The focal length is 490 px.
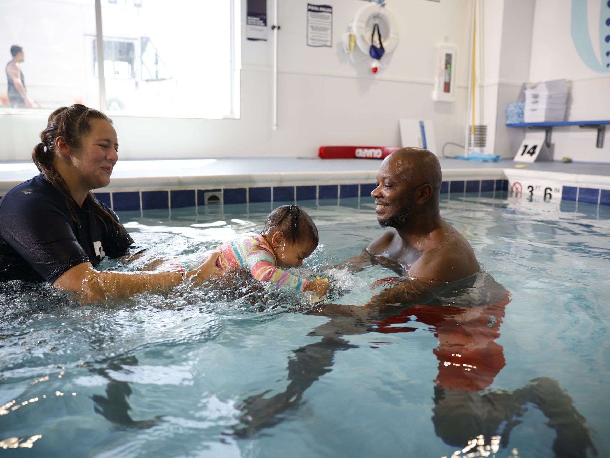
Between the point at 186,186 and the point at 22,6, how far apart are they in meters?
4.50

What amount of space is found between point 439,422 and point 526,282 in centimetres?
165

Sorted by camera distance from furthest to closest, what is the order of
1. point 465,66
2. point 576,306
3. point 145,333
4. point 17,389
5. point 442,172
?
point 465,66 → point 442,172 → point 576,306 → point 145,333 → point 17,389

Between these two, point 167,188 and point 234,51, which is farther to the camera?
point 234,51

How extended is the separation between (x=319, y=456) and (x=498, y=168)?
6.90m

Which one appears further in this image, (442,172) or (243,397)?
(442,172)

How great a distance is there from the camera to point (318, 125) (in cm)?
938

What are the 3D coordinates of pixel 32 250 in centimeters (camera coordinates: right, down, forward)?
(-116, 9, 209)

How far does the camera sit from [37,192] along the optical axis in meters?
2.18

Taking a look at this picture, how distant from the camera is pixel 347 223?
15.4ft

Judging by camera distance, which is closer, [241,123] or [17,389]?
[17,389]

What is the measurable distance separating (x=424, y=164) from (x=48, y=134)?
1.85 metres

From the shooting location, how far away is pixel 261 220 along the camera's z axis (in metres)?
4.75

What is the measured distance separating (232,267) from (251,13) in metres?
7.10

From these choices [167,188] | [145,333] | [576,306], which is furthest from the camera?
[167,188]

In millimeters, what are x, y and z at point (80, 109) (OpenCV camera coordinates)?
(-1054, -562, 2303)

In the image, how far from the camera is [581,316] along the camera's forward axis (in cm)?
235

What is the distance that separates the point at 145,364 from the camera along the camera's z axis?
1.77m

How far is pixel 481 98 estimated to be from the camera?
410 inches

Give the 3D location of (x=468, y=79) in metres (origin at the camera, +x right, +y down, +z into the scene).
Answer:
(3.56, -3.26, 10.61)

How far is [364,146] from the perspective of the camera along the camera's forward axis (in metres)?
9.71

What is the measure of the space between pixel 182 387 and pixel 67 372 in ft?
1.32

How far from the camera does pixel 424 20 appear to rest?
9.94 m
